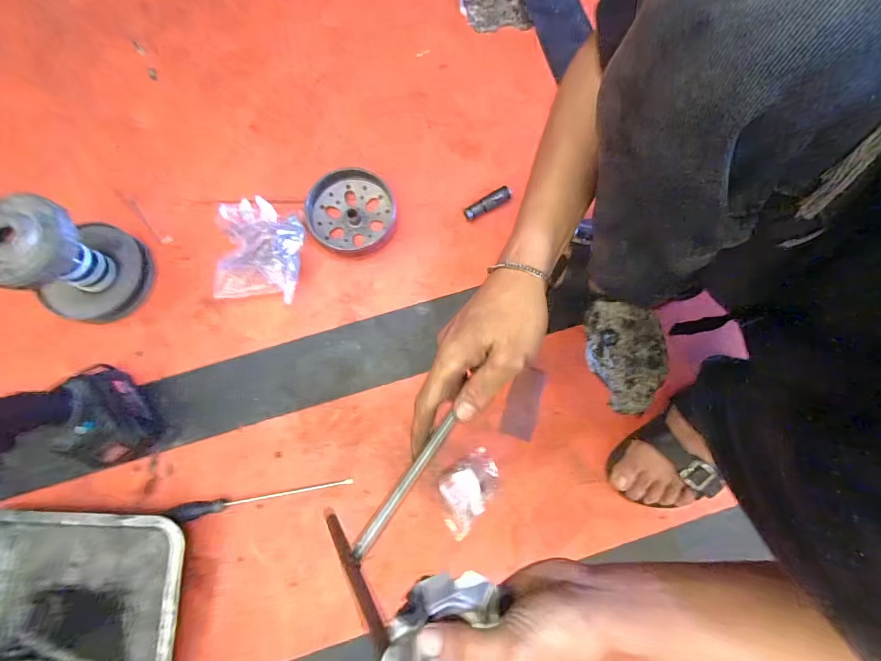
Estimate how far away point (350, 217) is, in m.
0.569
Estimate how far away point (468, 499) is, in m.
0.493
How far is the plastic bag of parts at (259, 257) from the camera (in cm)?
55.0
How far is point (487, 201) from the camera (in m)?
0.586
